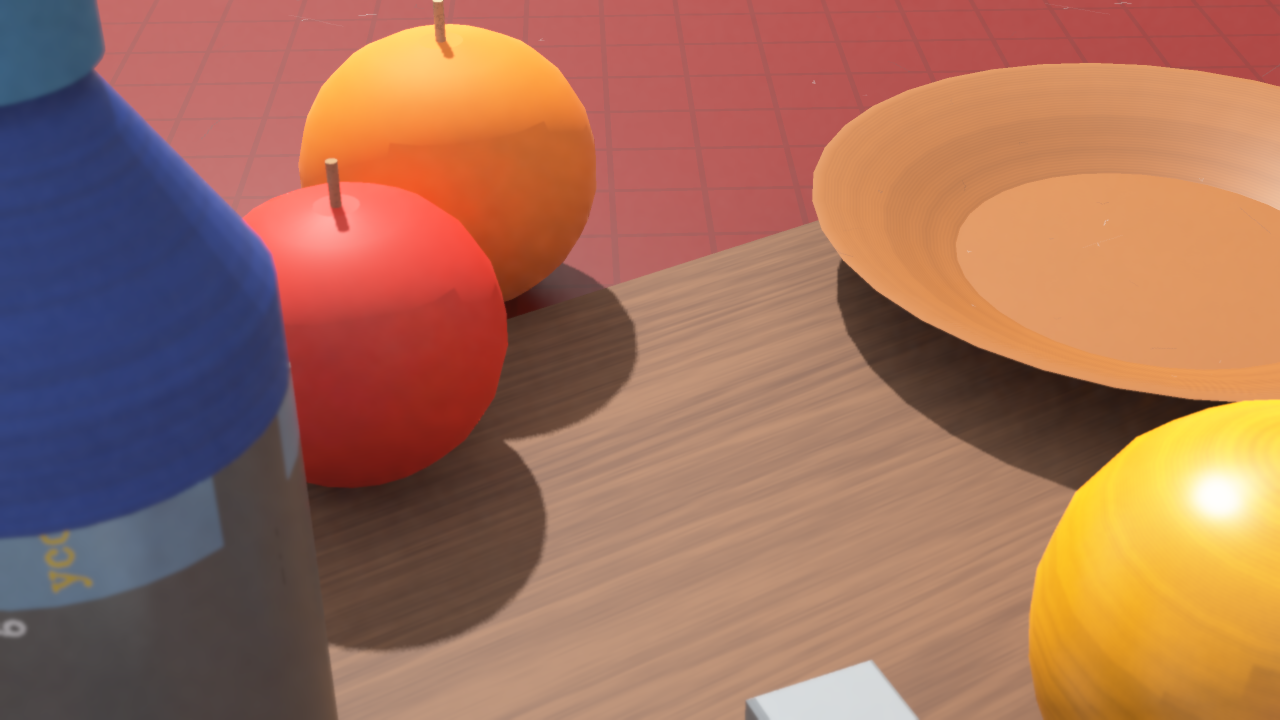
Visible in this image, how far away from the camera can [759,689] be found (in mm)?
319

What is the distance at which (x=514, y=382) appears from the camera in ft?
1.331

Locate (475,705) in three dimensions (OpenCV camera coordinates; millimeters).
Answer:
(-31, 65, 315)

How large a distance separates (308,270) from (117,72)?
0.859ft

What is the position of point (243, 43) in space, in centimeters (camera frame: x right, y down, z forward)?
(-13.7, -10.9, 58.1)

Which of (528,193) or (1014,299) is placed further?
(1014,299)

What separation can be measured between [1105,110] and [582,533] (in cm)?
23.6

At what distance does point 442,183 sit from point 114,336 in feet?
0.615

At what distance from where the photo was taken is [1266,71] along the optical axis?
1.841 ft

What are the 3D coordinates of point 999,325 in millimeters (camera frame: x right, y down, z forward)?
(88, -8, 411)

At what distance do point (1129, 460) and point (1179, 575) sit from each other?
0.029 m

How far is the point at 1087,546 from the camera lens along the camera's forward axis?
0.865 feet

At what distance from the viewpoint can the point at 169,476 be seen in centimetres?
21.5

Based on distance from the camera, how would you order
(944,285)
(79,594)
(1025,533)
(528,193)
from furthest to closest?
(944,285)
(528,193)
(1025,533)
(79,594)

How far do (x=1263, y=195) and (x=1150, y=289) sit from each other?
67mm

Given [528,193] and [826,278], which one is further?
[826,278]

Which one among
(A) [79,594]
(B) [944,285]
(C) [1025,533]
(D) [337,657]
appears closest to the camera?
(A) [79,594]

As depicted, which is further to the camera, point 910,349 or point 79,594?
point 910,349

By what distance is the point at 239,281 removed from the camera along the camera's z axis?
0.222 meters

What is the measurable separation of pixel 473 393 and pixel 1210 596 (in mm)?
162

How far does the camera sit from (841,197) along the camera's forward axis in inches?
17.49

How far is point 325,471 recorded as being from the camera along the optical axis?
348 millimetres

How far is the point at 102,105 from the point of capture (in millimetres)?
212
